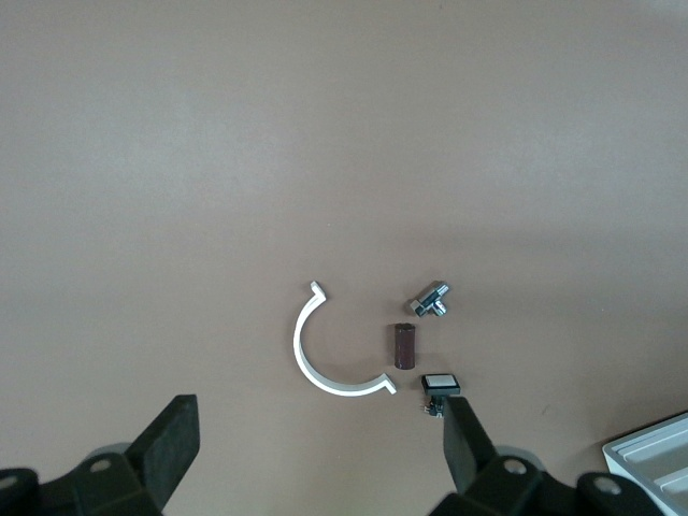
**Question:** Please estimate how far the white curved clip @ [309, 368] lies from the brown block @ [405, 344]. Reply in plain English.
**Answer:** The direct distance between the white curved clip @ [309, 368] and the brown block @ [405, 344] works out to 0.143 metres.

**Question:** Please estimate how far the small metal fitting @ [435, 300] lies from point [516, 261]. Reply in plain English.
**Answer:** The direct distance between the small metal fitting @ [435, 300] and point [516, 261] works out to 0.132 metres.

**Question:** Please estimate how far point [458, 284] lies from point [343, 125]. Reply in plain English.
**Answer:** The direct distance between point [458, 284] and point [343, 125] works out to 0.276 metres.

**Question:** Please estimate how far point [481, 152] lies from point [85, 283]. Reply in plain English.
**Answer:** The direct distance between point [481, 152] and point [85, 283] works out to 0.580 metres.

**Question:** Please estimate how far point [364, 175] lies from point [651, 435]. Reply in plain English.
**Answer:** The direct distance between point [364, 175] and point [651, 435] works out to 0.592 metres.

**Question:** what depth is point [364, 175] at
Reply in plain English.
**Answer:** The camera sees point [364, 175] at a depth of 0.571 metres.

